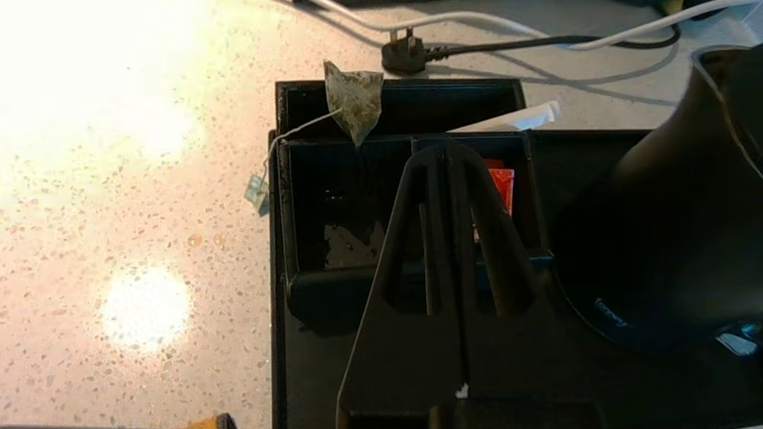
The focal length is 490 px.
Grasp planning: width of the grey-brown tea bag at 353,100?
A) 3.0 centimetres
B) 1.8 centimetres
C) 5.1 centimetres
A) 3.0 centimetres
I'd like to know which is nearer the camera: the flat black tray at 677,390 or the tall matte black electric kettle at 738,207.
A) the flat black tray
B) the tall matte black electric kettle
B) the tall matte black electric kettle
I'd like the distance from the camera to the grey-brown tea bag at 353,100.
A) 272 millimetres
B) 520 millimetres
A) 272 millimetres
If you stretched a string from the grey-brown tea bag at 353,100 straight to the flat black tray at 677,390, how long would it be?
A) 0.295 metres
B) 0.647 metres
A) 0.295 metres
